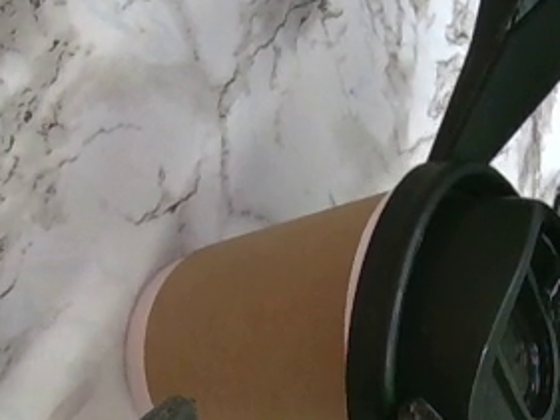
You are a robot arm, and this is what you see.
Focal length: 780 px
1. At what distance from the camera does the spot at pixel (74, 122) appear? Give it in mm.
214
2. How much distance separates the camera from the spot at pixel (236, 110)? Give it in mm.
260
3. What's the distance to the spot at pixel (76, 106) from the camera position? Give it in mm.
216
